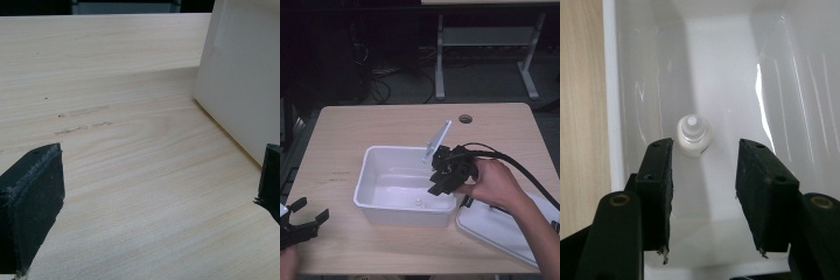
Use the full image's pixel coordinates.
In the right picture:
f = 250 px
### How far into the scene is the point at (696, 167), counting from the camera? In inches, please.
Measured from the camera, the point at (696, 167) is 10 in away.

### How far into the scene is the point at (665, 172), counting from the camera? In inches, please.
Measured from the camera, the point at (665, 172) is 3 in away.

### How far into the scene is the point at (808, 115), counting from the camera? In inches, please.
Measured from the camera, the point at (808, 115) is 11 in away.

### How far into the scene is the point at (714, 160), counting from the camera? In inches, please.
Measured from the camera, the point at (714, 160) is 10 in away.

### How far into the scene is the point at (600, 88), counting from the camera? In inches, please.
Measured from the camera, the point at (600, 88) is 11 in away.

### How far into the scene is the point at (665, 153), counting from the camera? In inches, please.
Measured from the camera, the point at (665, 153) is 4 in away.

